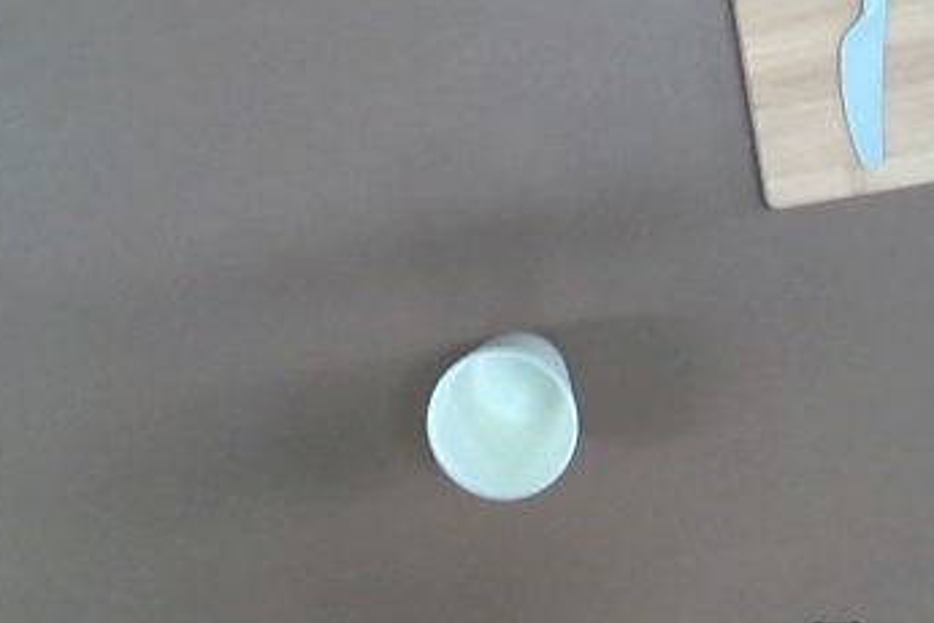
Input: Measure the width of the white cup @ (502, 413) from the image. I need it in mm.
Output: 77
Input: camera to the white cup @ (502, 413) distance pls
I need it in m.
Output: 0.556
